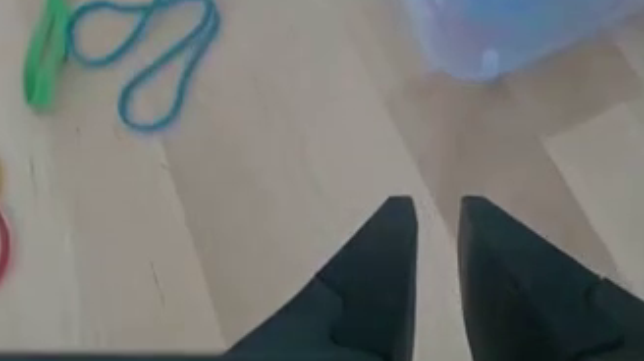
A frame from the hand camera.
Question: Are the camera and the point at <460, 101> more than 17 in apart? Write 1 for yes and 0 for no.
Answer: 0

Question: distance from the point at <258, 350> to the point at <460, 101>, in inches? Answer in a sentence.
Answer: Taking depth into account, the point at <258, 350> and the point at <460, 101> are 8.2 in apart.

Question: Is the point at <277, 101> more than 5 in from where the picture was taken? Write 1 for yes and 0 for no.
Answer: 1

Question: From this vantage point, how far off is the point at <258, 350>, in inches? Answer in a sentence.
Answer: From the look of it, the point at <258, 350> is 2.4 in from the camera.

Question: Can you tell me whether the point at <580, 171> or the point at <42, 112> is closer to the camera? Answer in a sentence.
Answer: In the comparison between the point at <580, 171> and the point at <42, 112>, the closer to the camera is the point at <580, 171>.

